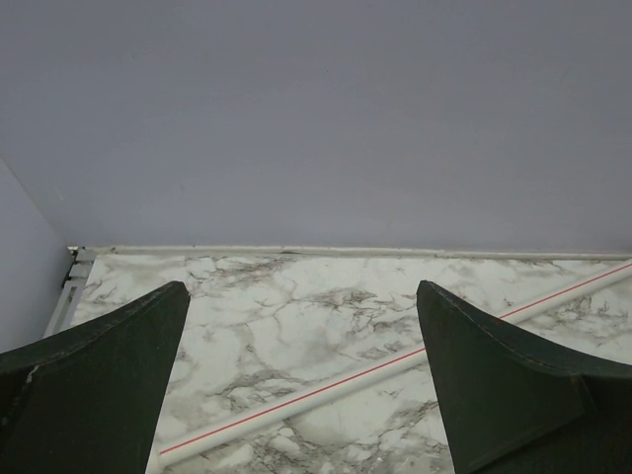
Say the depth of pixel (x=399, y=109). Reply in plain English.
17 inches.

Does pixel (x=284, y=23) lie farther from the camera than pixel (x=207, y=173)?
No.

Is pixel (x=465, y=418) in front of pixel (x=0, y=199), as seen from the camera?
Yes.

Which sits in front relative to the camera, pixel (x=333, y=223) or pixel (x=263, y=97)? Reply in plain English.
Pixel (x=263, y=97) is closer to the camera.

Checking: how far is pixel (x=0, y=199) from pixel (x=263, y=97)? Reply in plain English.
Around 14 inches.

